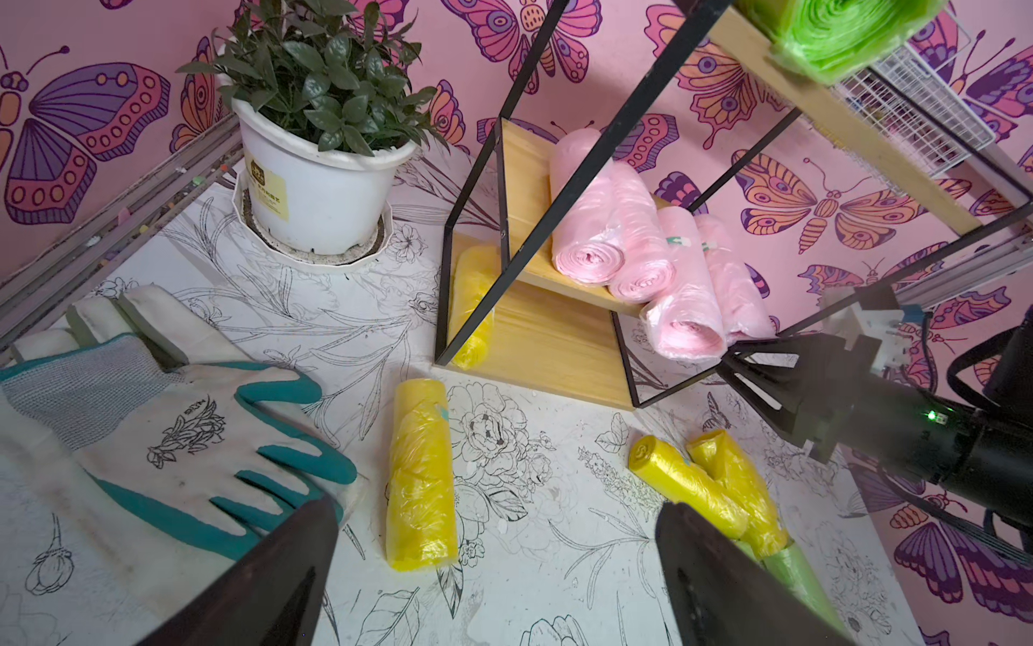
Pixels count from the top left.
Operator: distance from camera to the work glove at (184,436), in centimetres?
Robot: Looking through the camera, the work glove at (184,436) is about 25.2 centimetres away.
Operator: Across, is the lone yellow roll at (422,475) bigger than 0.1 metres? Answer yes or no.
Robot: no
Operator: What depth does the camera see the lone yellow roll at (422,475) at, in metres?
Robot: The range from the camera to the lone yellow roll at (422,475) is 0.289 metres.
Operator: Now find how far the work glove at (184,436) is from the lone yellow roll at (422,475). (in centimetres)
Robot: The estimated distance from the work glove at (184,436) to the lone yellow roll at (422,475) is 16.7 centimetres.
